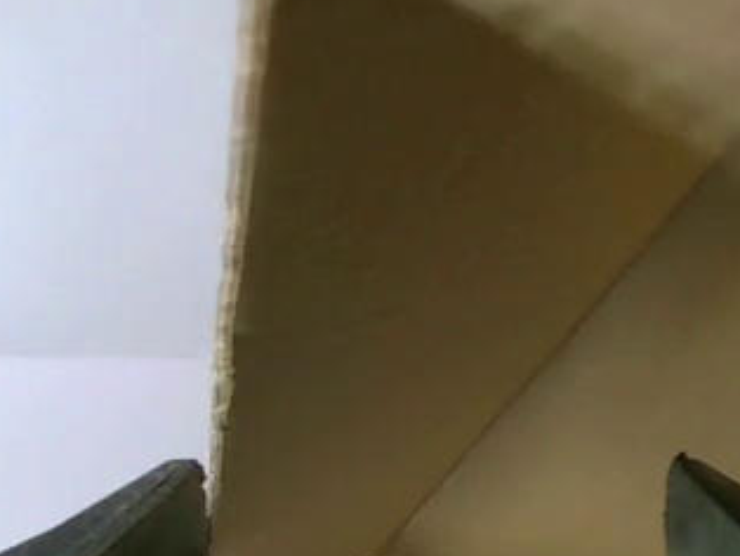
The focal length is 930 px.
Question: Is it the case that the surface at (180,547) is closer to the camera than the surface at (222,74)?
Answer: Yes

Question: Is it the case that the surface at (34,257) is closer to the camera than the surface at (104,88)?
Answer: No

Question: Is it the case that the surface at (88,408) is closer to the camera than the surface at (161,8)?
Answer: No

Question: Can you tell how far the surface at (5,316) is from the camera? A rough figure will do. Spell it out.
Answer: Eighty-eight centimetres

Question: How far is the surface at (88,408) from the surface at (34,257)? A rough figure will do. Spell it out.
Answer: Seventeen centimetres

